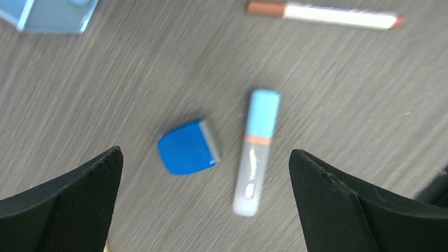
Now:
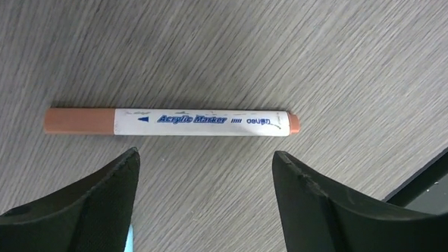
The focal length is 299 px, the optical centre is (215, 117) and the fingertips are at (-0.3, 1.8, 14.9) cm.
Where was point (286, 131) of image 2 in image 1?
[387, 27]
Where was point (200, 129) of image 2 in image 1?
[334, 16]
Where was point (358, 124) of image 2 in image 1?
out of view
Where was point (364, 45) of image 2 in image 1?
out of view
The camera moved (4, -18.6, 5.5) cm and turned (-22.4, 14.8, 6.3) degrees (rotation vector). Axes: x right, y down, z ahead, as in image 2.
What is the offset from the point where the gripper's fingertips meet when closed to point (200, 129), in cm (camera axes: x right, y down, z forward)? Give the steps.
Same point in image 1: (334, 16)
Lens distortion: small
With the camera's turn undone = (334, 16) rotated by (22.4, -14.8, -6.3) degrees = (248, -141)
Parallax in y = -141 - 129 = -270 px
Pixels from centre = -141 - 117 = -258 px
Depth = (focal length × move down - pixels from centre × move ahead) / parallax = (299 × (-18.6) - (-258) × 5.5) / (-270) = (-5561.4 - (-1419)) / (-270) = -4142.4 / (-270) = 15.3 cm
Right of the camera = (x - centre x) × depth / focal length = (200 - 215) × 15.3 / 299 = -0.8 cm
Down from the camera = (y - centre y) × depth / focal length = (129 - 117) × 15.3 / 299 = 0.6 cm
From the fingertips = (right, down, depth) - fingertips = (-0.8, 0.6, 15.3) - (-0.3, 1.8, 14.9) = (-0.5, -1.2, 0.4) cm
Would closing now pinch that exact spot? maybe
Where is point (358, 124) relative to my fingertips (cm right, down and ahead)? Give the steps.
Same point in image 1: out of view, so can't triangulate
Depth by eye ≈ 17.4 cm
Right of the camera = (x - centre x) × depth / focal length = (358 - 215) × 17.4 / 299 = 8.3 cm
Down from the camera = (y - centre y) × depth / focal length = (124 - 117) × 17.4 / 299 = 0.4 cm
From the fingertips = (right, down, depth) - fingertips = (8.3, 0.4, 17.4) - (-0.3, 1.8, 14.9) = (8.6, -1.4, 2.5) cm
Would closing now pinch that exact spot? no
